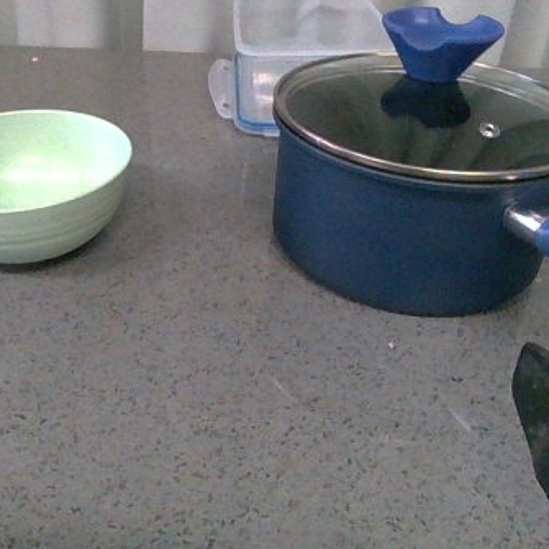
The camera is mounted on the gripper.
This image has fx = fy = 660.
In a list sorted by increasing x-coordinate, would an object exactly at the image centre come before or after the green bowl @ <12, 187>?
(1) before
(2) after
Answer: (2) after
Is 'go right' good advice for getting the gripper to the blue knob, judging by the camera view?
(1) yes
(2) no
Answer: (1) yes
